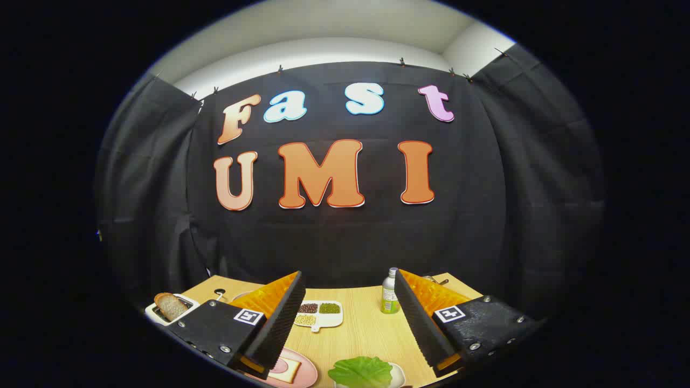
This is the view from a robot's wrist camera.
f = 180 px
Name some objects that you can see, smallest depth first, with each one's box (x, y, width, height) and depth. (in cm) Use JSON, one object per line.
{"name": "white divided plate", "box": [294, 300, 49, 32], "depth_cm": 39.2}
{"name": "green bottle", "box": [381, 267, 18, 47], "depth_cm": 41.2}
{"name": "purple letter", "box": [418, 85, 36, 37], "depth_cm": 65.4}
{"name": "blue letter", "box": [344, 83, 40, 32], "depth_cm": 67.1}
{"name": "blue letter", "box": [264, 91, 43, 32], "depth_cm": 68.8}
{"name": "orange letter", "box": [398, 141, 36, 63], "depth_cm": 68.9}
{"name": "orange letter", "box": [278, 140, 86, 69], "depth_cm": 69.0}
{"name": "orange letter", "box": [218, 94, 43, 51], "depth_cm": 70.4}
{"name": "orange letter", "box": [213, 151, 45, 60], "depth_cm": 70.7}

